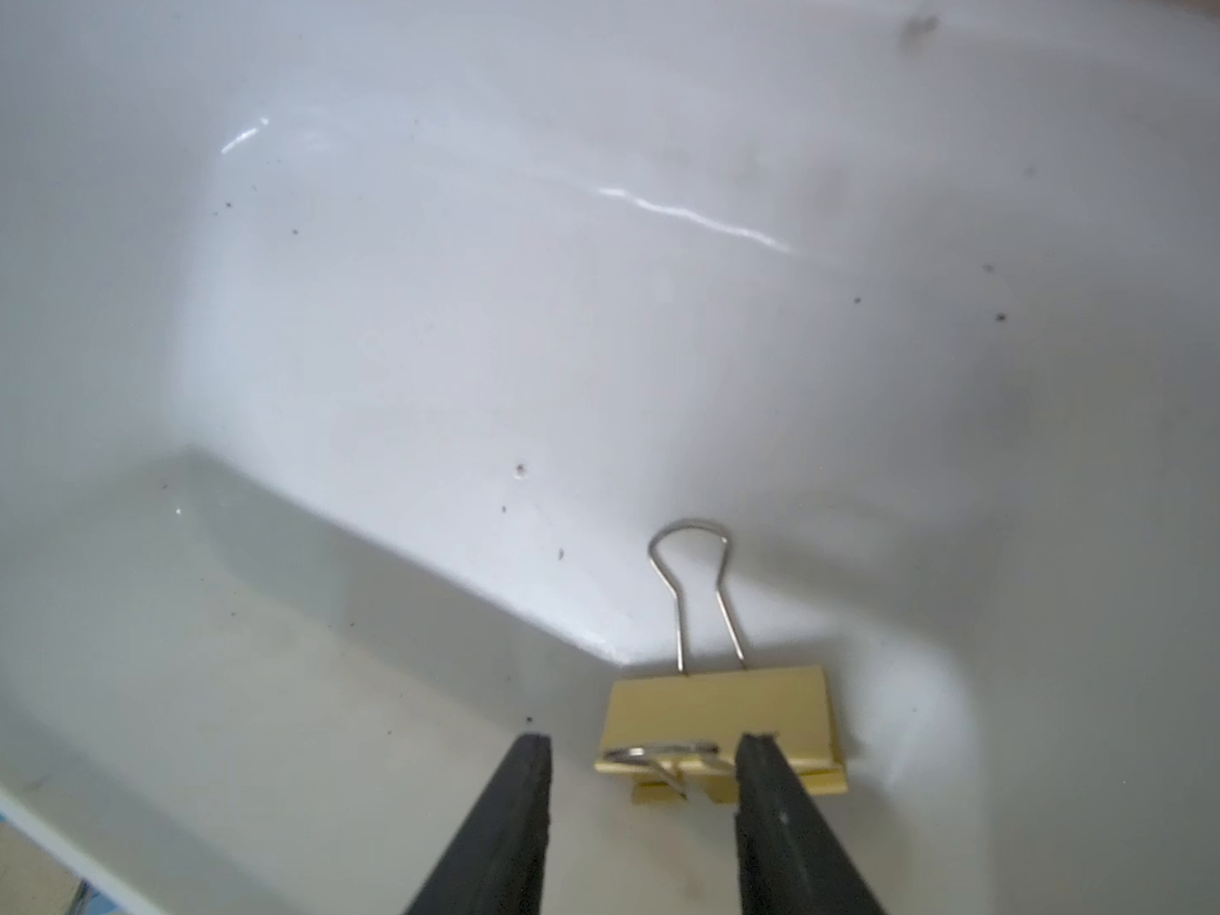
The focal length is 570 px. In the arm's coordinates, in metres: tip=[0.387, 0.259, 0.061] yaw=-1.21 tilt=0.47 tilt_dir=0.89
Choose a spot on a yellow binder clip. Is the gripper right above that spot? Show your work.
Yellow binder clip: pixel (678, 724)
Going straight down, the gripper lands at: (688, 676)
Gap right in the image ≈ -0.001 m
Gap up in the image ≈ -0.008 m
Image right, in the arm's axes = (cos(yaw), sin(yaw)) = (cos(-1.21), sin(-1.21)) = (0.353, -0.936)
Image up, in the arm's axes = (-sin(yaw), cos(yaw)) = (0.936, 0.353)
Move = gap right × image right + gap up × image up = -0.001 × (0.353, -0.936) + (-0.008) × (0.936, 0.353) = (-0.008, -0.002) m
Goal = tip + move = (0.387, 0.259) + (-0.008, -0.002) = (0.379, 0.257) m
Distance to move = √((-0.008)² + (-0.002)²) = 0.008 m
Lined up (within 0.02 m)? 0.008 < 0.02, so yes
